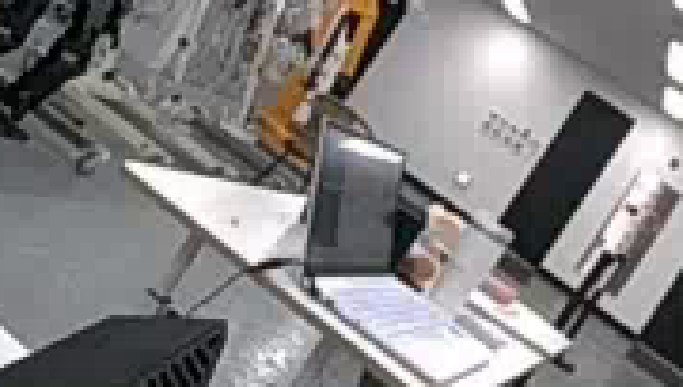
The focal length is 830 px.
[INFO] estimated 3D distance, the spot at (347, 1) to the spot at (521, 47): 2.56 meters.
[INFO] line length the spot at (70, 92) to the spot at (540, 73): 5.30 meters.
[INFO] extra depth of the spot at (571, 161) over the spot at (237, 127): 2.54 meters.
